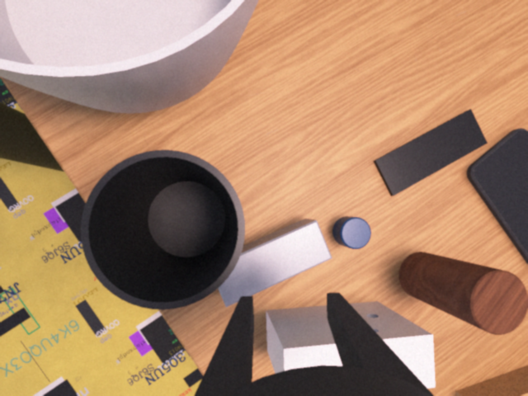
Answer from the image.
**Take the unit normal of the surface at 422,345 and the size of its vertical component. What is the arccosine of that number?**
approx. 0 degrees

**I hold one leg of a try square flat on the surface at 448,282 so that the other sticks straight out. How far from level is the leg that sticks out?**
approx. 0 degrees

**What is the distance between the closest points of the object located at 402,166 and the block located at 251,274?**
approx. 3.0 inches

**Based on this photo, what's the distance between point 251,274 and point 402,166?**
approx. 6.2 inches

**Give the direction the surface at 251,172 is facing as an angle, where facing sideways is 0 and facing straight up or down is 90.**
approx. 90 degrees

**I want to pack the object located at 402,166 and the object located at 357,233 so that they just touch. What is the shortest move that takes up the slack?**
approx. 1.5 inches

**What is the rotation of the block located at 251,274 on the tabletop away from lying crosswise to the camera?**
approx. 23 degrees

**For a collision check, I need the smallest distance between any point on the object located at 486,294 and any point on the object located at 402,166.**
approx. 2.1 inches

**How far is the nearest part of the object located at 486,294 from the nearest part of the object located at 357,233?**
approx. 1.7 inches

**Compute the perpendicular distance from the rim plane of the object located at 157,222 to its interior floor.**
approx. 4.3 inches

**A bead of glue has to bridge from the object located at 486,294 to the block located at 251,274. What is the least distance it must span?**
approx. 2.9 inches

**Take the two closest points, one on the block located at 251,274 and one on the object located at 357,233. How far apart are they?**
approx. 0.6 inches

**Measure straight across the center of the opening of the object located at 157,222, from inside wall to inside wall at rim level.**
approx. 2.6 inches

